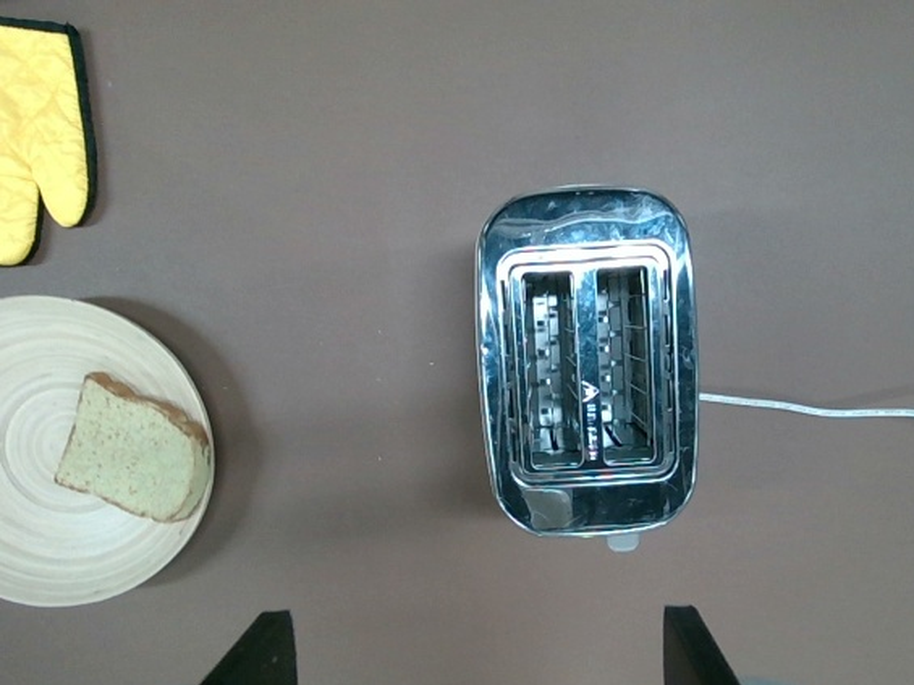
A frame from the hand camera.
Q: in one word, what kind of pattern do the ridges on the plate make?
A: circular
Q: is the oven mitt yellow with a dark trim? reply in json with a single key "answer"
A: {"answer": "yes"}
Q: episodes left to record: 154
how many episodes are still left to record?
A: there are 154 episodes left to record.
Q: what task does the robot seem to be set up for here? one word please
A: toasting
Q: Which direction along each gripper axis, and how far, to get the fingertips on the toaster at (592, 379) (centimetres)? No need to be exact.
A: Approximately 6 centimetres to the right, 3 centimetres up and 29 centimetres forward.
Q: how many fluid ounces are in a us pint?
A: 16 fluid ounces
